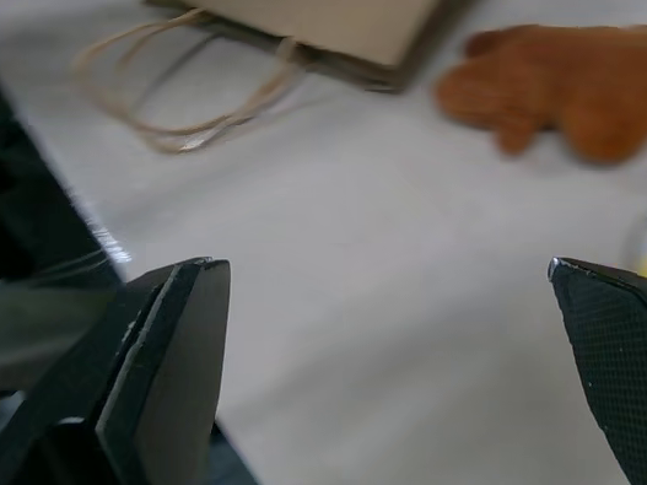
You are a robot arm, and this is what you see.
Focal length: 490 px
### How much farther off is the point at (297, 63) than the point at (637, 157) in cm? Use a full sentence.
In this image, the point at (297, 63) is behind the point at (637, 157) by roughly 7 centimeters.

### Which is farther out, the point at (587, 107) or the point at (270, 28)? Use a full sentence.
Between the point at (587, 107) and the point at (270, 28), the one lying at greater depth is the point at (270, 28).

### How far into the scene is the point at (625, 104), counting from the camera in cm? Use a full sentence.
The point at (625, 104) has a depth from the camera of 20 centimeters.

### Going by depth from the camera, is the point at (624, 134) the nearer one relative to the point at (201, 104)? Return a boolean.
true

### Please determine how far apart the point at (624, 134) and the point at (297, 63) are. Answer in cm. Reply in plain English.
Straight-line distance, the point at (624, 134) to the point at (297, 63): 18 centimeters.

